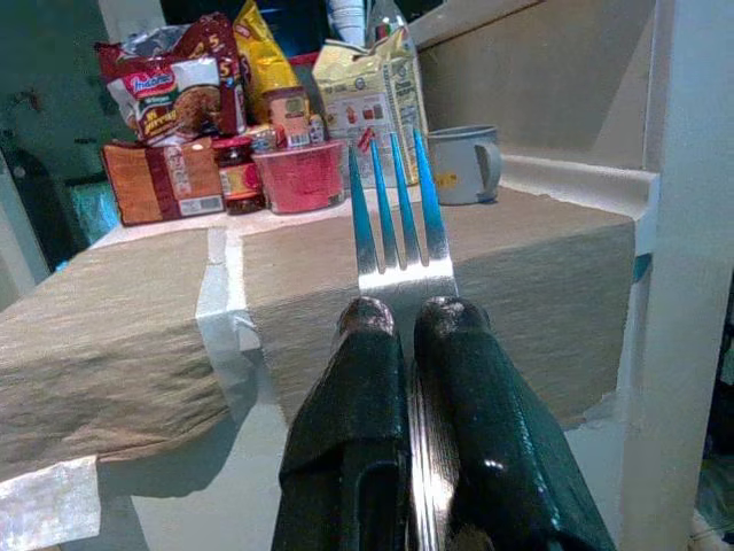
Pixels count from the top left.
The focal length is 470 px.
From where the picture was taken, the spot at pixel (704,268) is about 43.4 centimetres away.
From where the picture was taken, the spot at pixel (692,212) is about 40.8 centimetres away.
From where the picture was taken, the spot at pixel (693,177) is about 39.5 centimetres away.
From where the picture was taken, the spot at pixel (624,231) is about 39.4 centimetres away.
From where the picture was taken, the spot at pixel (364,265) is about 11.9 centimetres away.
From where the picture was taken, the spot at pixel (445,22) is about 62.8 centimetres away.
